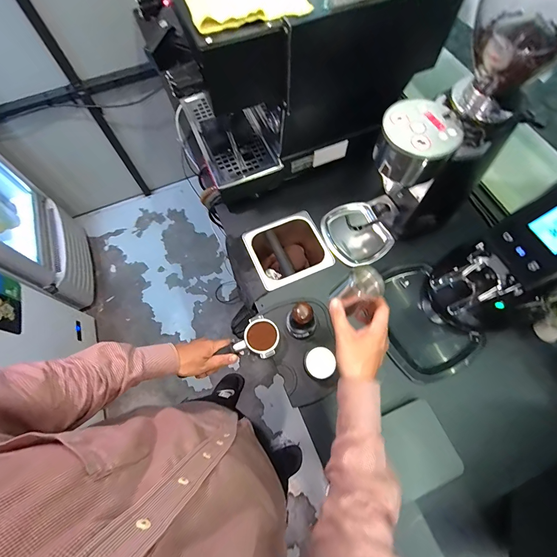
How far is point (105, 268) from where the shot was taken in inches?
69.12

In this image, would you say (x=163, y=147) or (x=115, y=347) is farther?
(x=163, y=147)

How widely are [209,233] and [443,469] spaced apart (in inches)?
63.83

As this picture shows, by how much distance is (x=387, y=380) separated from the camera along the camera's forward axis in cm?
61.4

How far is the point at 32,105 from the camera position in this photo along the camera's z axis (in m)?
1.280

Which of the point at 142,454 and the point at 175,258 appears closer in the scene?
the point at 142,454

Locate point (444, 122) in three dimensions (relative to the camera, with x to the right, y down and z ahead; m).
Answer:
(0.262, -0.247, 0.477)

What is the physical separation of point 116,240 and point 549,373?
6.642ft

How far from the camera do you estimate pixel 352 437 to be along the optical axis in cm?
38.1

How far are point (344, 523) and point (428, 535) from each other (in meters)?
0.279

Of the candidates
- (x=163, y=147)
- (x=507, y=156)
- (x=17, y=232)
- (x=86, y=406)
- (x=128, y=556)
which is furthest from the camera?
(x=163, y=147)

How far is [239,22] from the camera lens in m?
0.451

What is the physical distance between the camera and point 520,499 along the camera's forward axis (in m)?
0.495

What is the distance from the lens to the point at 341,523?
0.339 meters

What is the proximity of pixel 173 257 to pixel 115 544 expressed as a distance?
5.634ft

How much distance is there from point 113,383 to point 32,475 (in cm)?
26.2

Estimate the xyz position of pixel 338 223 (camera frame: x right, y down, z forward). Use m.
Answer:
(0.148, -0.135, 0.737)

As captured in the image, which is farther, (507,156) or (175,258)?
(175,258)

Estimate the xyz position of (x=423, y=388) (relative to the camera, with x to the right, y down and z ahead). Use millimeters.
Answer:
(285, 216, 590)

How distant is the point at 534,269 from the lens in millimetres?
403

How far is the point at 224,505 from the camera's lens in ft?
1.103

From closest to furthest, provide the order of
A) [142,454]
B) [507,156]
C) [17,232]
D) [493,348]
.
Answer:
[142,454], [493,348], [507,156], [17,232]

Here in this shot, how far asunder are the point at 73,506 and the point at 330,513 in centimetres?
28.0
